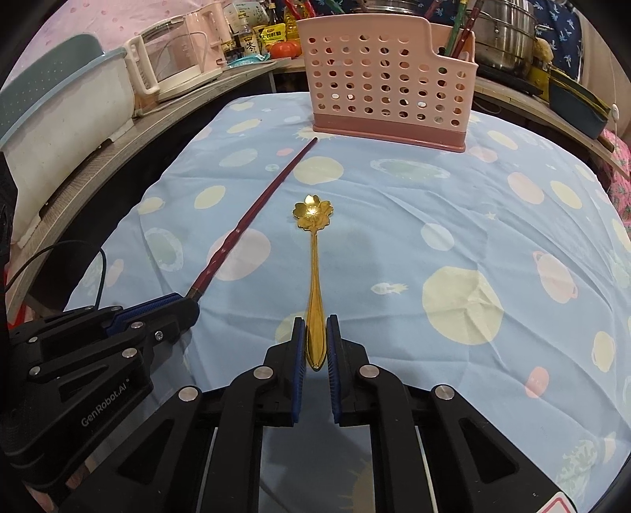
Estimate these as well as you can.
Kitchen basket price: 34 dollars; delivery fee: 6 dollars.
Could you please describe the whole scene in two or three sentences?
A table covered with a light blue patterned cloth holds a gold spoon with a flower-shaped bowl, a dark red stick and a pink perforated basket. Black robot grippers reach in from the bottom and left. Behind the table, counters hold a pot, bottles, containers and other kitchen items.
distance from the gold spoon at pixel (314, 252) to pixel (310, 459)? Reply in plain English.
The distance from the gold spoon at pixel (314, 252) to pixel (310, 459) is 12.0 centimeters.
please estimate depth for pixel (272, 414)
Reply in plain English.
Pixel (272, 414) has a depth from the camera of 6.2 centimeters.
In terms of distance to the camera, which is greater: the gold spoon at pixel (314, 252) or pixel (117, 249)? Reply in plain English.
Comparing the gold spoon at pixel (314, 252) with pixel (117, 249), the object at greater depth is pixel (117, 249).
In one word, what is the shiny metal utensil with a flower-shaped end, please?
Spoon
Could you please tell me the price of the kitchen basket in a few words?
34 dollars
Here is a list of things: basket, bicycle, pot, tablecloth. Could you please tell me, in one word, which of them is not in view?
Bicycle
